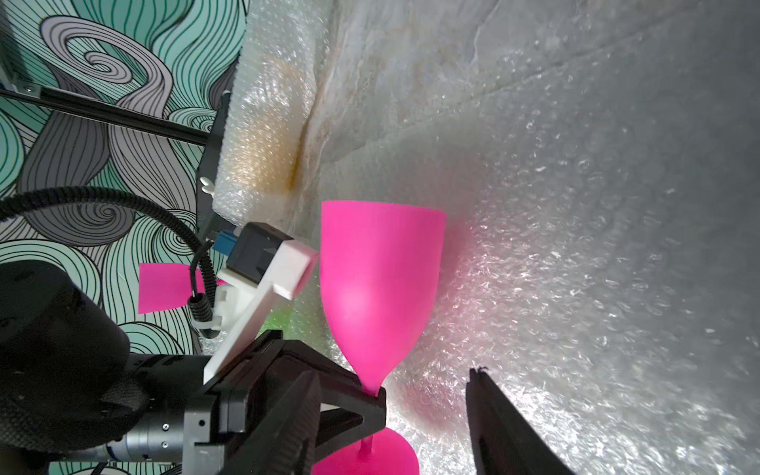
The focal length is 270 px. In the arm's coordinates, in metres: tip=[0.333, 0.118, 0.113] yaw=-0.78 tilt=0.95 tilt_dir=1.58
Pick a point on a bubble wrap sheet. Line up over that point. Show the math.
Bubble wrap sheet: at (566, 122)
Going straight down, the gripper lands at: (507, 340)
Offset right in the picture ≈ 0.042 m
Offset up in the picture ≈ 0.121 m
Picture right, in the arm's axes = (cos(yaw), sin(yaw)) = (cos(-0.78), sin(-0.78)) = (0.711, -0.703)
Picture up, in the arm's axes = (-sin(yaw), cos(yaw)) = (0.703, 0.711)
Move = offset right · picture right + offset up · picture up = 0.042 · (0.711, -0.703) + 0.121 · (0.703, 0.711) = (0.115, 0.057) m
Target = tip + move = (0.333, 0.118) + (0.115, 0.057) = (0.448, 0.175) m
Distance to move = √(0.115² + 0.057²) = 0.128 m
Already lined up (within 0.02 m)? 0.128 ≥ 0.02, so no
